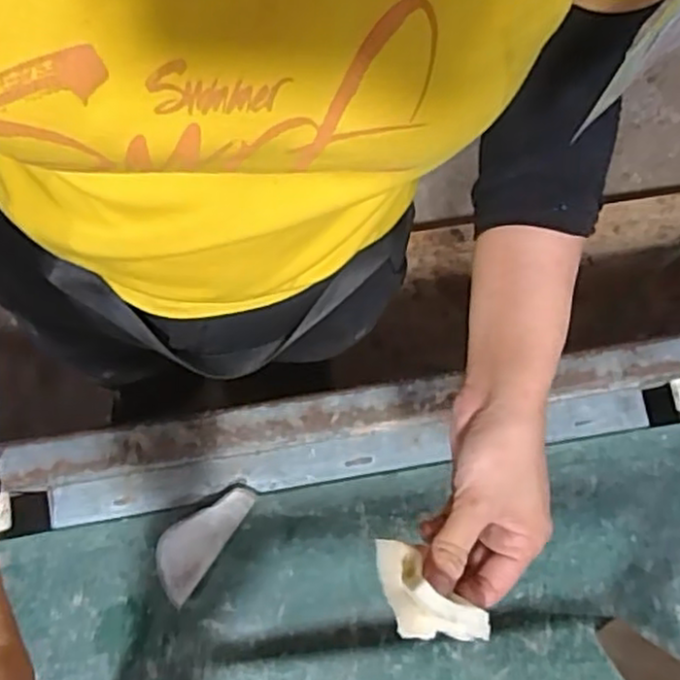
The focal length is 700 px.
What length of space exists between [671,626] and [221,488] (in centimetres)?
45.1

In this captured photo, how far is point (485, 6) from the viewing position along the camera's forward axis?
22.8 cm

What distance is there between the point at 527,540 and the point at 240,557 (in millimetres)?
346

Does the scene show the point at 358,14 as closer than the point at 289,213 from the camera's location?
Yes

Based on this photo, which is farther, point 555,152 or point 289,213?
point 555,152

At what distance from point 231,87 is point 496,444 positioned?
0.238 meters

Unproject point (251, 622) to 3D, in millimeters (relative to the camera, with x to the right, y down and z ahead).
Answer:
(-83, 263, 657)

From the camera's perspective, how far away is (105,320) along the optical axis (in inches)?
18.44

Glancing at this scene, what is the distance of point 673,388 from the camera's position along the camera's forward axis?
76.7cm

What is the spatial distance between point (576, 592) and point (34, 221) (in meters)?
0.580

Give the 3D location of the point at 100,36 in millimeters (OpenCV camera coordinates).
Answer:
(-75, -95, 222)

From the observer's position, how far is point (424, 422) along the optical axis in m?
0.709

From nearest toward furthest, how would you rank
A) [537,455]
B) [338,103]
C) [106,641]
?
[338,103] < [537,455] < [106,641]

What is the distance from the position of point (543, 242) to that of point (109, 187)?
24.3 cm

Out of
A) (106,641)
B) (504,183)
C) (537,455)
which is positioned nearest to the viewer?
(537,455)

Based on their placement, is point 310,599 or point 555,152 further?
point 310,599

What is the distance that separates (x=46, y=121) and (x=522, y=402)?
0.894ft

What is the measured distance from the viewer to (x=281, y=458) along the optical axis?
0.693 metres

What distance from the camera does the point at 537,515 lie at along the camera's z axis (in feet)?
1.283

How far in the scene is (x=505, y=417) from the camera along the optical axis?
0.387m

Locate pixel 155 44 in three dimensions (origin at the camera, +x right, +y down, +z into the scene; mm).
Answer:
(-59, -95, 227)

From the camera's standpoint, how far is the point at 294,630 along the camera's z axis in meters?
0.657

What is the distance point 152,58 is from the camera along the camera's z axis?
0.754ft
